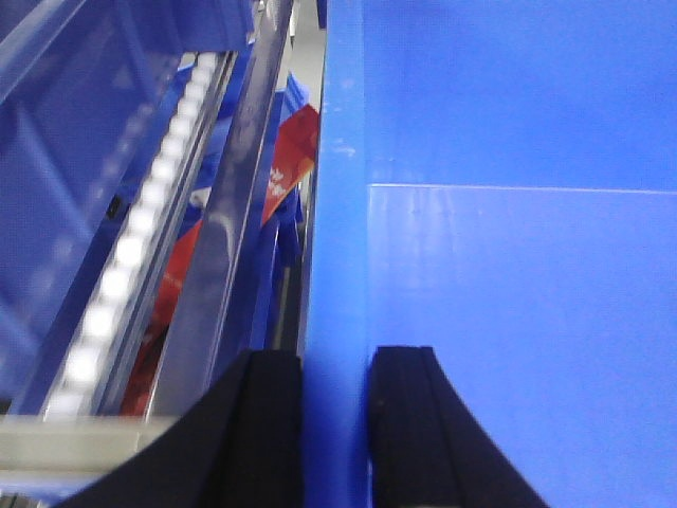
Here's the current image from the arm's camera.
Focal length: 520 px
What distance separates pixel column 522, row 89 from the camera? Tell me briefly.
About 0.291 metres.

What's the range from the camera to pixel column 620, row 326? Tell me briefly.
0.294 metres or so.

How far does pixel column 541, row 80 lie from the point of view of this shot? Tell me briefly.
Roughly 0.291 metres from the viewpoint.

I'd like to know which is nearer the camera: pixel column 635, row 468 or pixel column 587, row 140. Tell me briefly.
Pixel column 635, row 468 is closest.

What's the depth of pixel column 531, row 412 in this frame? Tell me briefly.
Roughly 0.265 metres.

From the viewpoint of this shot, is pixel column 404, row 44 under 0.16 metres away? Answer yes or no.
No

